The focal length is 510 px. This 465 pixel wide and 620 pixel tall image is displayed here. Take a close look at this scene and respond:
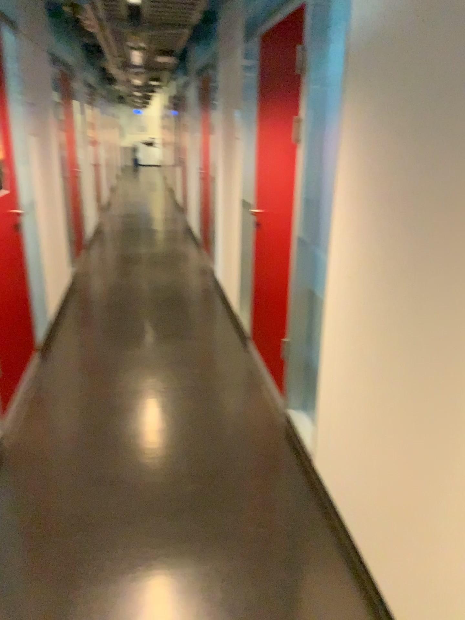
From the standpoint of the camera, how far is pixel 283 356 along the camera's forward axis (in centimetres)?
292

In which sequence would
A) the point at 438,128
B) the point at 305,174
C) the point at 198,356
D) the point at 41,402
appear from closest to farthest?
the point at 438,128 → the point at 305,174 → the point at 41,402 → the point at 198,356

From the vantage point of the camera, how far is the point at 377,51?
1.64 meters

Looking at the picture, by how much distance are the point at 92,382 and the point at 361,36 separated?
8.18ft

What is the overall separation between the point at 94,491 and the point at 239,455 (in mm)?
725

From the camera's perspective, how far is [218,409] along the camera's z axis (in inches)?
119

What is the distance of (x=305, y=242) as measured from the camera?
2576mm

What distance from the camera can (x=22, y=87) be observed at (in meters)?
3.12

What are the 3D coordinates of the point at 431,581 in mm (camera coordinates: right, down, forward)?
(562, 784, 1439)

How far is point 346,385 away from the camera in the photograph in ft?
6.67

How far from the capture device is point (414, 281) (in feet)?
4.82

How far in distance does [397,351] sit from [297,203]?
3.83ft

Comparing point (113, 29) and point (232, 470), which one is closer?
point (232, 470)

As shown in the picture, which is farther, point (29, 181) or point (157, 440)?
point (29, 181)

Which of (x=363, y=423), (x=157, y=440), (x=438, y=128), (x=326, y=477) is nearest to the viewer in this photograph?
(x=438, y=128)

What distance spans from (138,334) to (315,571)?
2552 mm

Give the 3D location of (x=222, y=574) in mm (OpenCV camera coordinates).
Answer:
(-32, 999, 1884)

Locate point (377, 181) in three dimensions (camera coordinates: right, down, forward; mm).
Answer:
(480, -399, 1676)

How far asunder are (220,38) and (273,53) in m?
1.95

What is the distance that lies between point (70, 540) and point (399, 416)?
138 centimetres

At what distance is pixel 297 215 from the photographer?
2566 millimetres

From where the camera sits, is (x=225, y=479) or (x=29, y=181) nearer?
(x=225, y=479)

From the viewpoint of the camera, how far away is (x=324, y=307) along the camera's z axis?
222 centimetres
